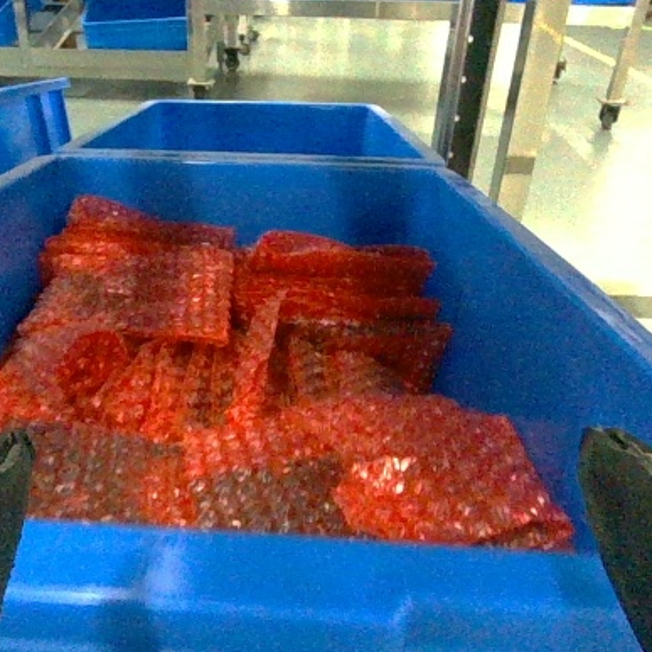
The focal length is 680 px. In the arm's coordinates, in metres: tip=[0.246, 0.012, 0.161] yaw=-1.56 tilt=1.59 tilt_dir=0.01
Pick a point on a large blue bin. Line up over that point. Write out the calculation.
Large blue bin: pixel (115, 610)
Spot straight below the gripper: below the image
Error right in the image ≈ -0.033 m
Error up in the image ≈ 0.011 m
Image right, in the arm's axes = (cos(yaw), sin(yaw)) = (cos(-1.56), sin(-1.56)) = (0.011, -1.000)
Image up, in the arm's axes = (-sin(yaw), cos(yaw)) = (1.000, 0.011)
Move = error right · image right + error up · image up = -0.033 · (0.011, -1.000) + 0.011 · (1.000, 0.011) = (0.011, 0.033) m
Goal = tip + move = (0.246, 0.012) + (0.011, 0.033) = (0.257, 0.045) m
Distance to move = √(0.011² + 0.033²) = 0.035 m
Lined up to begin with (within 0.02 m)? 0.035 ≥ 0.02, so no
